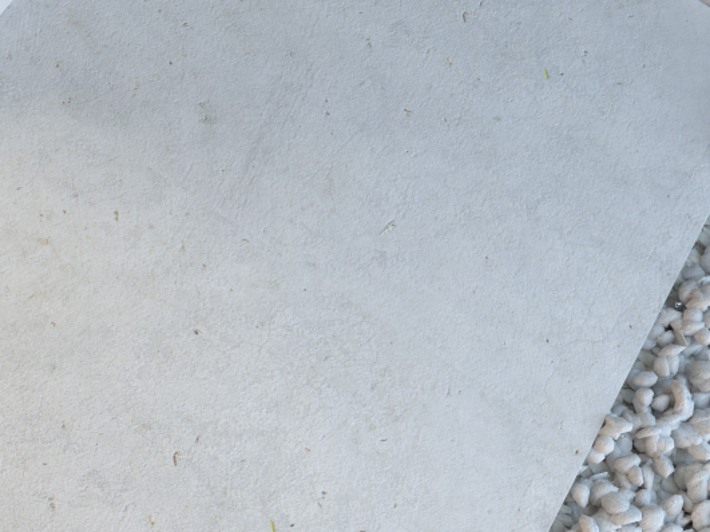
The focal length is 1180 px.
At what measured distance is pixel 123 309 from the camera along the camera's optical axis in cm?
173

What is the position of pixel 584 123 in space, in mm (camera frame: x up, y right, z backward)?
(241, 390, -2049)

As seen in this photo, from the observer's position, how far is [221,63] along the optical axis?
1.91 meters

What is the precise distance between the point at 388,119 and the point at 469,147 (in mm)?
144

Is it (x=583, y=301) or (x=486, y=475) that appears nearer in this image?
(x=486, y=475)

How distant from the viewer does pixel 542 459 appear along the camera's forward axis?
182 centimetres

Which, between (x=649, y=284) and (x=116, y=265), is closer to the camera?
(x=116, y=265)

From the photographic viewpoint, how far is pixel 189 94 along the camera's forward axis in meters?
1.88

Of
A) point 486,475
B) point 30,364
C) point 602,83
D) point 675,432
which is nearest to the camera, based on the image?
point 30,364

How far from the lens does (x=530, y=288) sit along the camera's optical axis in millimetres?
1917

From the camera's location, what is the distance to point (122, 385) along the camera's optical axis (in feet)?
5.56

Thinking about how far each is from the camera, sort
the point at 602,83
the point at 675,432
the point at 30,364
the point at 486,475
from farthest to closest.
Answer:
the point at 602,83
the point at 675,432
the point at 486,475
the point at 30,364

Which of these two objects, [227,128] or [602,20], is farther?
[602,20]

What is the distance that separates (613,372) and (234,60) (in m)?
0.79

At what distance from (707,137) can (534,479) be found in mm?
708

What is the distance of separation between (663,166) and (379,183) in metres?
0.51

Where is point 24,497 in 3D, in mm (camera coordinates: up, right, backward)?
(-323, -460, -1608)

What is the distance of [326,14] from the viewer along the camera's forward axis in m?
1.99

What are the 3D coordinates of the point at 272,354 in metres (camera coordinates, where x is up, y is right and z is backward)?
(-0.13, -0.13, -1.77)

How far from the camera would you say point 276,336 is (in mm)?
1781

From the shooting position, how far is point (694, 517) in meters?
1.87

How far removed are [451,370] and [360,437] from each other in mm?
185

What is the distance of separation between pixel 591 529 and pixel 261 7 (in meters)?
0.99
